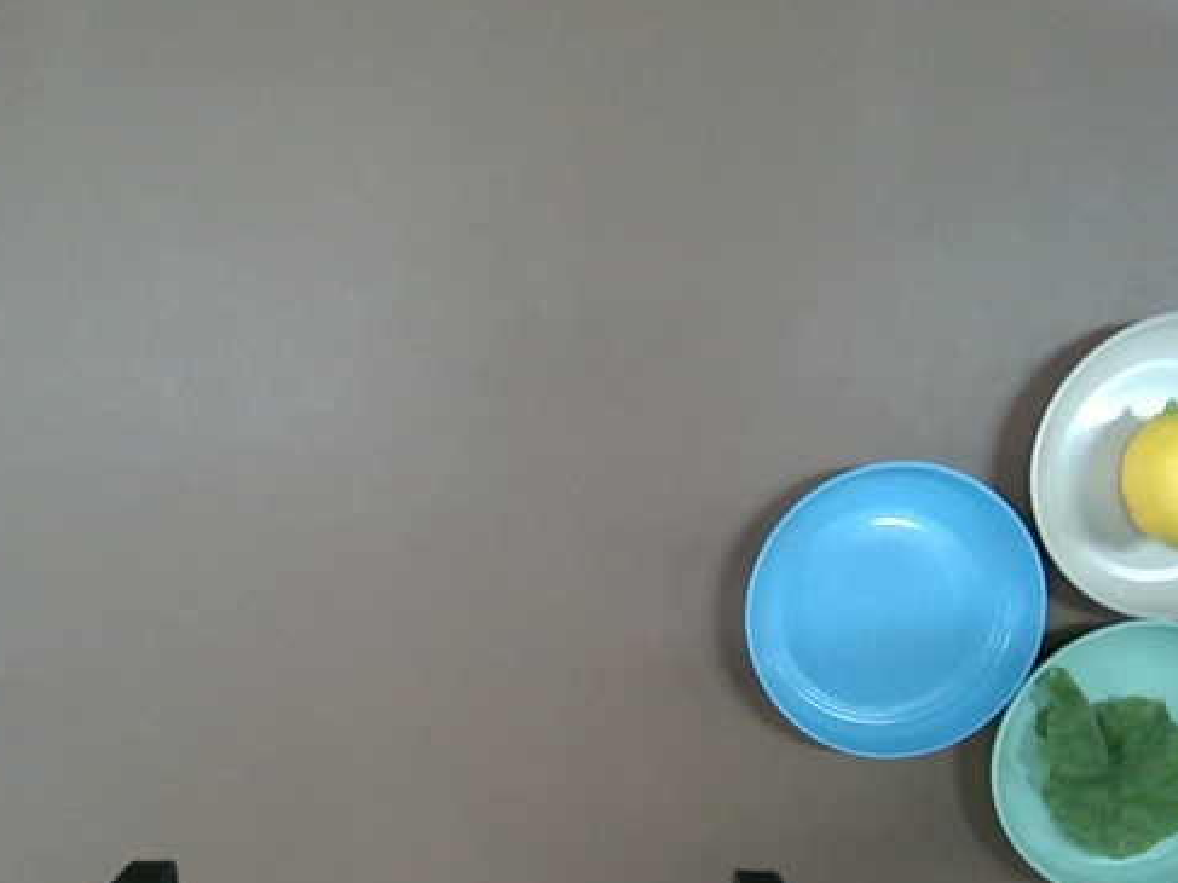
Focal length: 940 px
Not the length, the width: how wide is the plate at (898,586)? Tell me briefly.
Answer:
Something like 193 millimeters.
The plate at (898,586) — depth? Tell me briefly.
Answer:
I'd estimate 623 millimeters.
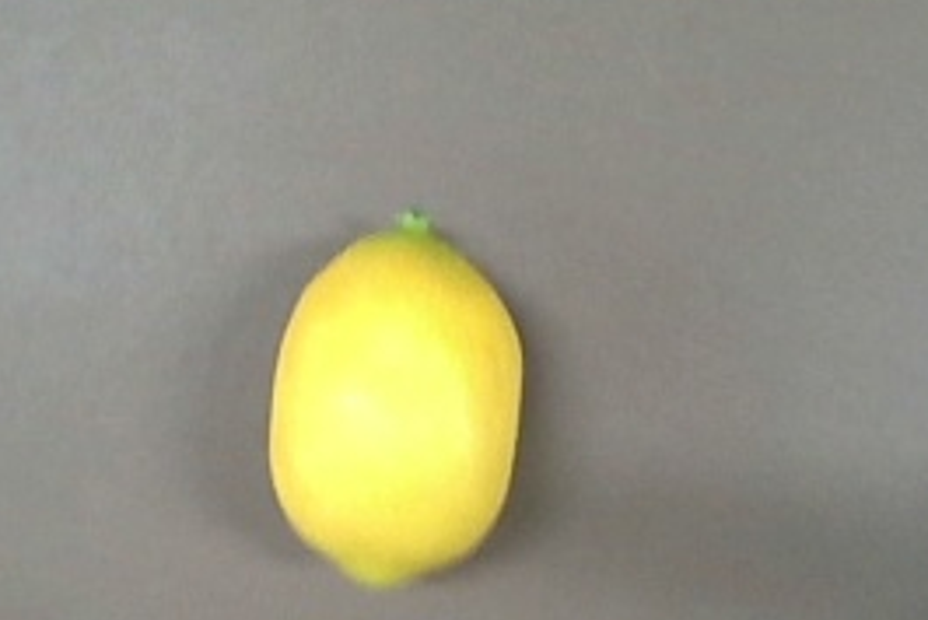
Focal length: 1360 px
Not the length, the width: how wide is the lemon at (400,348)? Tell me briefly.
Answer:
Something like 59 millimeters.
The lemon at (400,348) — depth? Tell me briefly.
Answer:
I'd estimate 319 millimeters.
